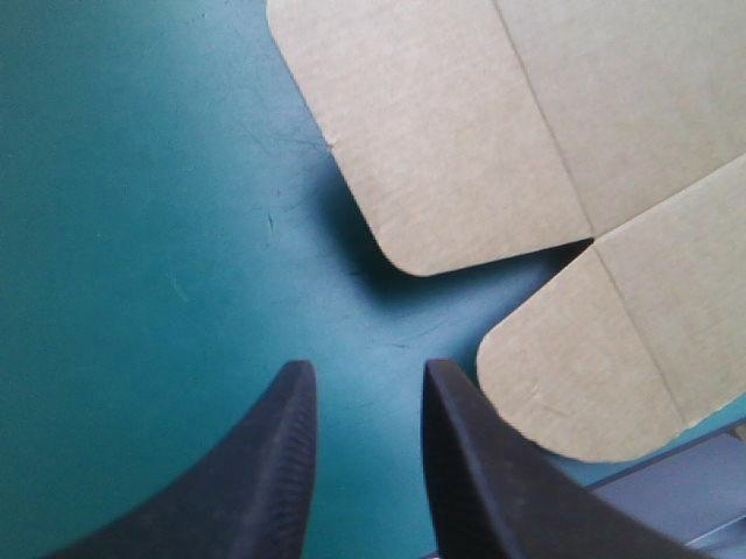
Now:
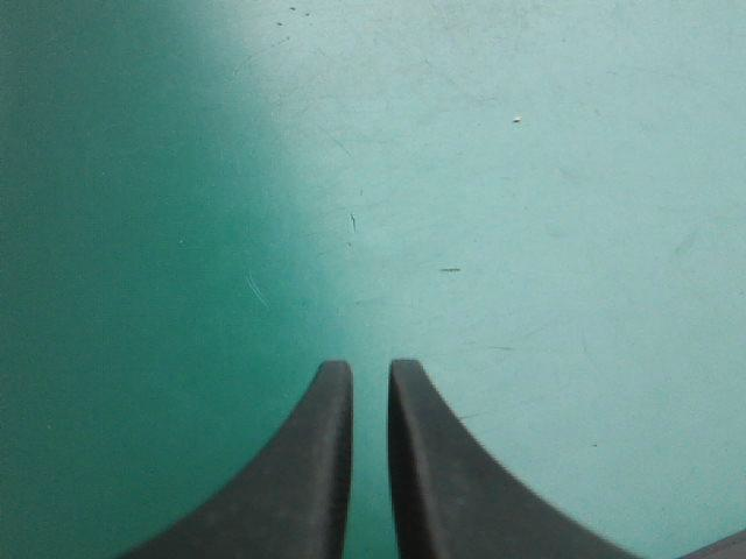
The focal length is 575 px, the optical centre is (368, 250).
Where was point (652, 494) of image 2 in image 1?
hidden
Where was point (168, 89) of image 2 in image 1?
[74, 64]
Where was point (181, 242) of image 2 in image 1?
[99, 237]
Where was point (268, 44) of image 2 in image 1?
[182, 21]
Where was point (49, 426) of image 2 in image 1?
out of view
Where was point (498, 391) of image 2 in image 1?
[392, 383]
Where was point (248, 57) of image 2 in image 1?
[161, 35]
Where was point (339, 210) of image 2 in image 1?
[257, 210]
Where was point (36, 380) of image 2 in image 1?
out of view
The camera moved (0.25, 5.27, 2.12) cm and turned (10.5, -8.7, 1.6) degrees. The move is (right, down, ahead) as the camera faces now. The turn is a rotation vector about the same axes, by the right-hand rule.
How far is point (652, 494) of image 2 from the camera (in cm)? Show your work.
Same point in image 1: hidden, so can't triangulate
Depth by eye ≈ 20.5 cm
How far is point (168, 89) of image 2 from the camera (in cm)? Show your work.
Same point in image 1: (74, 64)
Lens distortion: small
With the camera's turn undone = (74, 64) rotated by (-10.5, 8.7, -1.6) degrees = (183, 189)
Shift in y = 189 - 89 = 100 px
Pixels from centre = 189 - 250 = -61 px
Depth = (focal length × move down - pixels from centre × move ahead) / shift = (575 × 5.27 - (-61) × 2.12) / 100 = (3030.25 - (-129.32)) / 100 = 3159.57 / 100 = 31.6 cm
